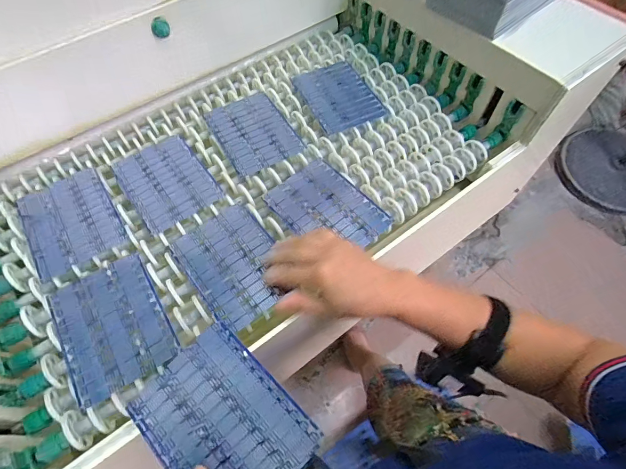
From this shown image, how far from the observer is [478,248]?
147.4 cm

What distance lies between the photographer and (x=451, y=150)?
53.3 cm

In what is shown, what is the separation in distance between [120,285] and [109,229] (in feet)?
0.279

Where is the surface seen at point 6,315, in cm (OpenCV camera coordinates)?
(-37.5, 9.9, 43.8)

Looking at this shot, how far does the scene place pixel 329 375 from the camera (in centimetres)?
125.5

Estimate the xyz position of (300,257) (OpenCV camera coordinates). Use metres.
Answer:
(-0.013, 0.024, 0.373)

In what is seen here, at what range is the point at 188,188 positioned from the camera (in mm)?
486

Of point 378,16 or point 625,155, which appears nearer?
point 378,16

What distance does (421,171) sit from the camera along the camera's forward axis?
0.529m

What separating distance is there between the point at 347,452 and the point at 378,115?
104.8 centimetres

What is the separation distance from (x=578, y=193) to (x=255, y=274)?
1716 millimetres

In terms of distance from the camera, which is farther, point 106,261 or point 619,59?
point 619,59

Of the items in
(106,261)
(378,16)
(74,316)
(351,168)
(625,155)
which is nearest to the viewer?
(74,316)

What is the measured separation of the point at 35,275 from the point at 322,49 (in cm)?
56.6

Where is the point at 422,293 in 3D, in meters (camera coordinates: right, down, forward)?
(0.114, 0.062, 0.374)

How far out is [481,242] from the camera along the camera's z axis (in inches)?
57.87

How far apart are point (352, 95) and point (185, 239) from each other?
343 millimetres

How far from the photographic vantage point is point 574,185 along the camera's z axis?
1.581 metres

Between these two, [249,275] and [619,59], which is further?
[619,59]

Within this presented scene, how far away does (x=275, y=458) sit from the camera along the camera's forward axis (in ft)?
0.995

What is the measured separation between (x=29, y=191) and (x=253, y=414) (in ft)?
1.490

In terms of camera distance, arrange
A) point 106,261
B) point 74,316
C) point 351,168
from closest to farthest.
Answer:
point 74,316, point 106,261, point 351,168

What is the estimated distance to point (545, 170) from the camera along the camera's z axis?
1.623m
